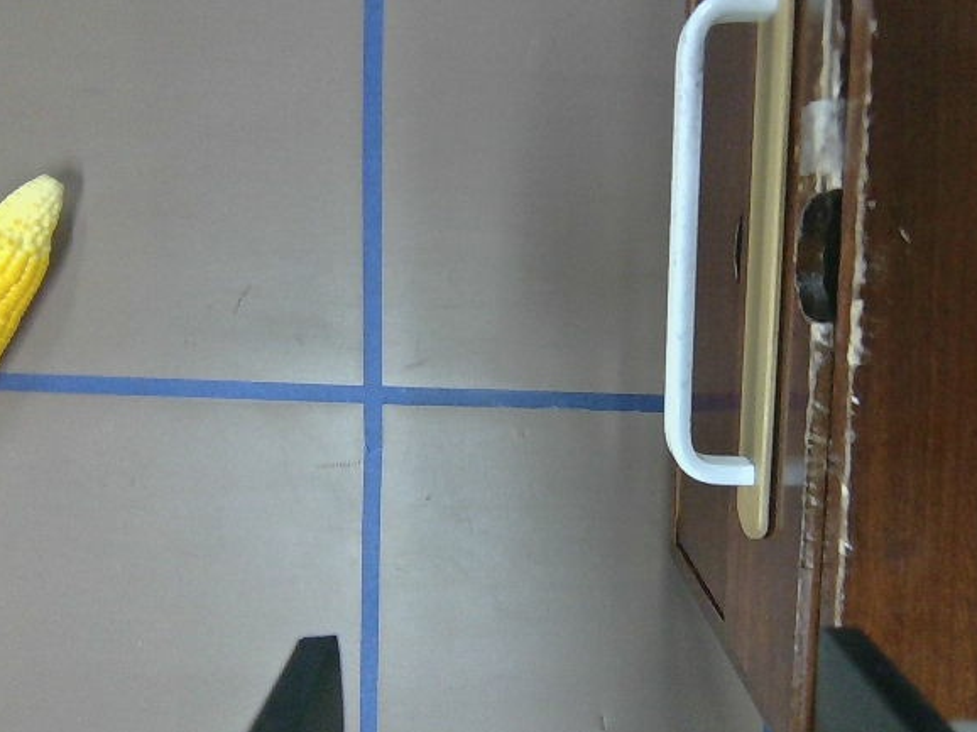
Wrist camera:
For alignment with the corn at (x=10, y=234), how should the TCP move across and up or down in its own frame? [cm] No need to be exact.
Left 26 cm and up 10 cm
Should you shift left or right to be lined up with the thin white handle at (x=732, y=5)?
Right
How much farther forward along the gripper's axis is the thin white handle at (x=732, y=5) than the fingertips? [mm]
117 mm
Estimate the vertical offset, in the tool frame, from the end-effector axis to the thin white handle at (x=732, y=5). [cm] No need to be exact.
Up 16 cm
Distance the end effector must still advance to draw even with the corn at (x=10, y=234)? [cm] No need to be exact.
24 cm
